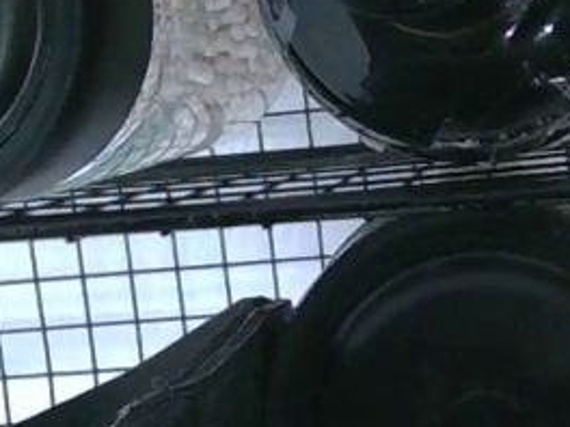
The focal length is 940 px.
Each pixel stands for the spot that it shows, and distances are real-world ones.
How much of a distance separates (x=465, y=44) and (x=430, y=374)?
0.04 m

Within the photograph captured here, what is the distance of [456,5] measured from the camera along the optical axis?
10.1 cm

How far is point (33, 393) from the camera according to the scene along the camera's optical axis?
0.32 metres

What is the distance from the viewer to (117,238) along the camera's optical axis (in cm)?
30.2

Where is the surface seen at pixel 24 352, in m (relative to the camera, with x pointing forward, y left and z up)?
(0.318, 0.078, -0.043)

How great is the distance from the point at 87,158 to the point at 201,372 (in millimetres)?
54

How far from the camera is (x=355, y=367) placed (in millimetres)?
127

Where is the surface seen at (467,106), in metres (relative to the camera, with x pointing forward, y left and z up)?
(0.121, -0.024, 0.014)

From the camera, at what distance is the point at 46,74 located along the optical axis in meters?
0.14

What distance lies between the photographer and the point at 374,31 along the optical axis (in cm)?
11.8

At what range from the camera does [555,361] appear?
0.12 meters

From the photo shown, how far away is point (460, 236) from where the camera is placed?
12.6 centimetres

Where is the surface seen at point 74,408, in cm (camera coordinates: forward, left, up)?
(10.4, 2.1, -2.0)

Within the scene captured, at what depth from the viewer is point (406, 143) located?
0.13 metres
